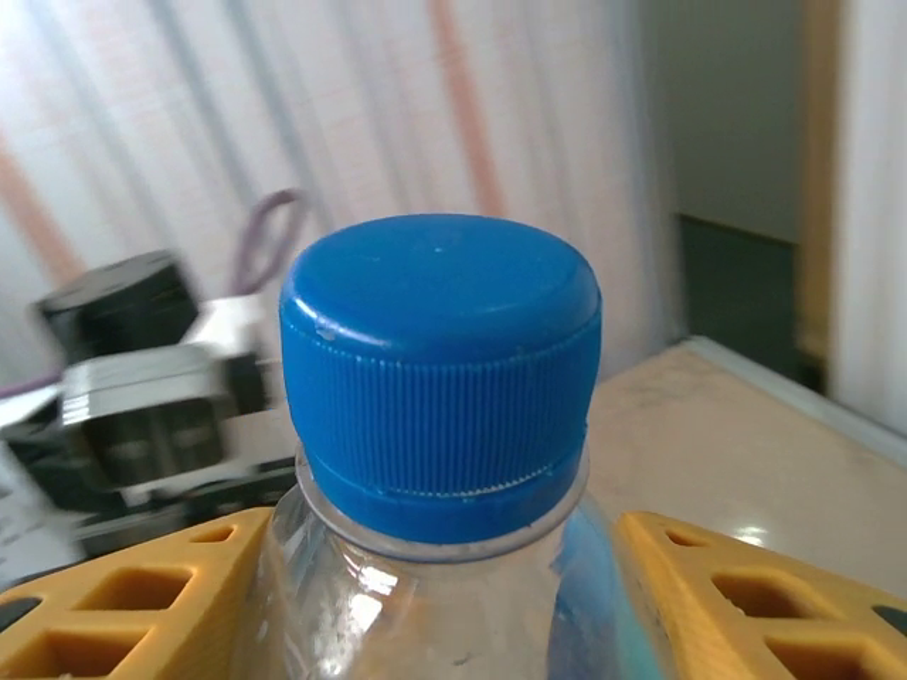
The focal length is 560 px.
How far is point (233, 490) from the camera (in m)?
0.212
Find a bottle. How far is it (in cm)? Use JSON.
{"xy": [435, 548], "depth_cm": 7.1}
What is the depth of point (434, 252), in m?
0.077
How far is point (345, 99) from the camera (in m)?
0.676
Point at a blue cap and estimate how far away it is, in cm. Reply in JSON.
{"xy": [442, 333], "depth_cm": 6.2}
